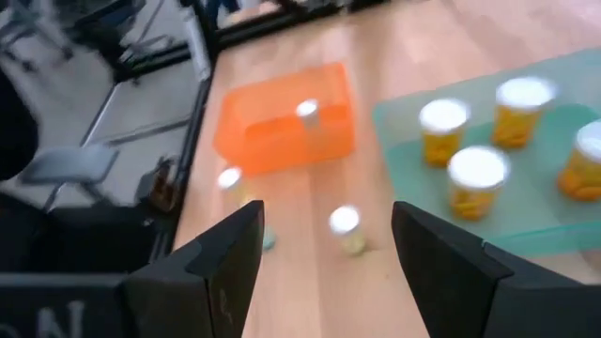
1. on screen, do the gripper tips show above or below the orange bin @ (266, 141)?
In the picture, the gripper tips are below the orange bin @ (266, 141).
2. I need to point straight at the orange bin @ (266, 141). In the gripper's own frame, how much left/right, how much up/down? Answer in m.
It's 0.053 meters left and 0.044 meters down in the gripper's frame.
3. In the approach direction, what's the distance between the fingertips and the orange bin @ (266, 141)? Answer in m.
Approximately 0.272 meters.
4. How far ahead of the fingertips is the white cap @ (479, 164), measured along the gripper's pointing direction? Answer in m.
0.159 meters from the fingertips.
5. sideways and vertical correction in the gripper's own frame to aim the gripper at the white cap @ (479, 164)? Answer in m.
To line the gripper up with the white cap @ (479, 164) in its own frame, it should move 0.149 meters right and 0.034 meters down.
